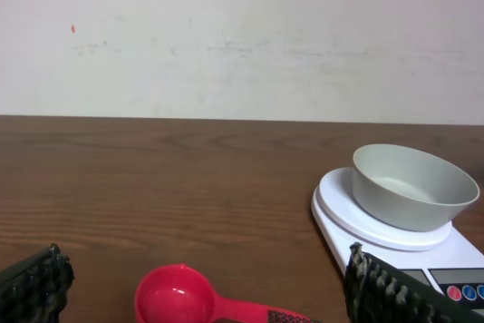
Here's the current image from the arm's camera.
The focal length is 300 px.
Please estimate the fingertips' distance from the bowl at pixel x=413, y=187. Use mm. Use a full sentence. Distance from the claw tips to the bowl at pixel x=413, y=187 is estimated at 362 mm.
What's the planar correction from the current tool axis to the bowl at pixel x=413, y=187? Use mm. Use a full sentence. In the gripper's own frame, pointing the fingers straight at the bowl at pixel x=413, y=187 calls for a shift of 248 mm to the right and 111 mm down.
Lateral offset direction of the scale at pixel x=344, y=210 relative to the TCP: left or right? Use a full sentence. With the gripper as reference, the scale at pixel x=344, y=210 sits to the right.
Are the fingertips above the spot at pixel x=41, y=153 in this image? No.
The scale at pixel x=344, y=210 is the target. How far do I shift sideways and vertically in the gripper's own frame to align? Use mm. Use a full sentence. The sideways and vertical offset from the gripper's axis to the scale at pixel x=344, y=210 is 148 mm to the right and 117 mm down.
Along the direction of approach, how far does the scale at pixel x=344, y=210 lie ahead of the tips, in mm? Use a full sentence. Projected onto the approach axis, the distance from the fingertips to the scale at pixel x=344, y=210 comes to 197 mm.
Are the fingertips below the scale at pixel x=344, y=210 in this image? Yes.
